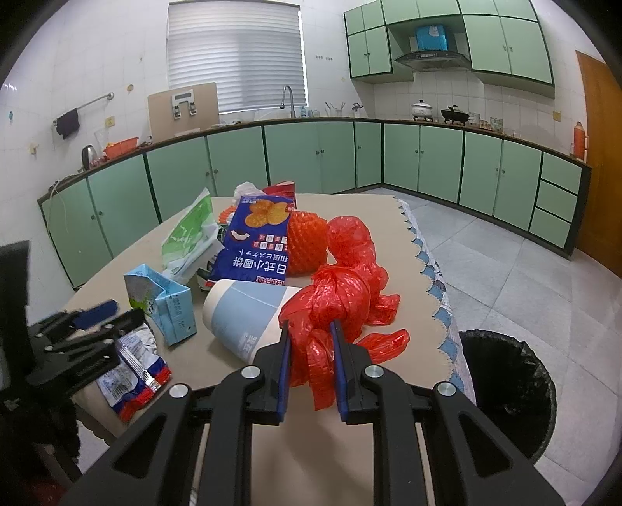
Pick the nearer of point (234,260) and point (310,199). point (234,260)
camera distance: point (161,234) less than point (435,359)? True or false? false
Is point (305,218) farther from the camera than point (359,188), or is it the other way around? point (359,188)
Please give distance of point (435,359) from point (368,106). 3342 millimeters
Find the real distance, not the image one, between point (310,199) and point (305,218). 288 millimeters
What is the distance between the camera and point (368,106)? 2617 millimeters
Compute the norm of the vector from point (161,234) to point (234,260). 335 millimeters
